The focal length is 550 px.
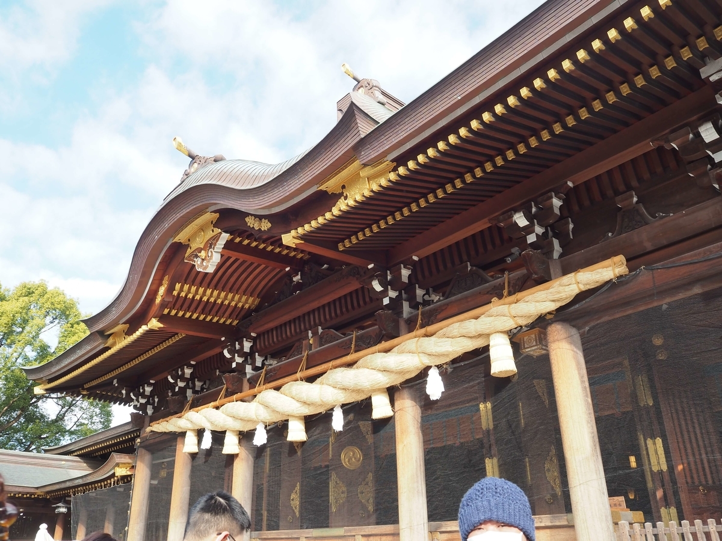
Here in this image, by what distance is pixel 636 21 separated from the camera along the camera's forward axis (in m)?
2.57

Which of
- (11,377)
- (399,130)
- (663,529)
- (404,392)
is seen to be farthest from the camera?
(11,377)

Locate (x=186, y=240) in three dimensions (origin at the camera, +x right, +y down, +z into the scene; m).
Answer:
(-1.73, -0.30, 5.50)

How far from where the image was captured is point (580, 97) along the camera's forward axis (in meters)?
3.13

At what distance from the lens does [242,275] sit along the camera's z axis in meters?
6.13

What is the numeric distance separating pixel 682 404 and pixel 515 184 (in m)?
1.79

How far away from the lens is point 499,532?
4.12 feet

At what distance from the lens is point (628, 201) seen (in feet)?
11.9

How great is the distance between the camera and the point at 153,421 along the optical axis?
28.1 feet

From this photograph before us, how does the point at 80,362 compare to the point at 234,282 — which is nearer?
the point at 234,282

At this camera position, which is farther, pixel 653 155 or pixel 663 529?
pixel 653 155

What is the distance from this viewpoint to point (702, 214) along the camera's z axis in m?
3.29

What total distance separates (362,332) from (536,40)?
314 cm

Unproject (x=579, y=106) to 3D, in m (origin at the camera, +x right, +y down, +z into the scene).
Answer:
(1.26, -0.95, 3.20)

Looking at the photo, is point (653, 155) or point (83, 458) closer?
point (653, 155)

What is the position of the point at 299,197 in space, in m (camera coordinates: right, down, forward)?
(-0.47, -0.57, 4.30)

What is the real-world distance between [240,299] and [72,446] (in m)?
10.7

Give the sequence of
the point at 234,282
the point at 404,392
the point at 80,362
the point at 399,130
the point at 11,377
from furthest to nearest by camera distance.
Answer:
the point at 11,377
the point at 80,362
the point at 234,282
the point at 404,392
the point at 399,130

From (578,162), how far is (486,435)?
201 cm

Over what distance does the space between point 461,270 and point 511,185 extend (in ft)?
2.95

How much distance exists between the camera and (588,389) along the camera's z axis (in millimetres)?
3498

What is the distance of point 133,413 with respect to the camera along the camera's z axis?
8891 millimetres

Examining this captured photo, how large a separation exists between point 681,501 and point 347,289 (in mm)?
3212
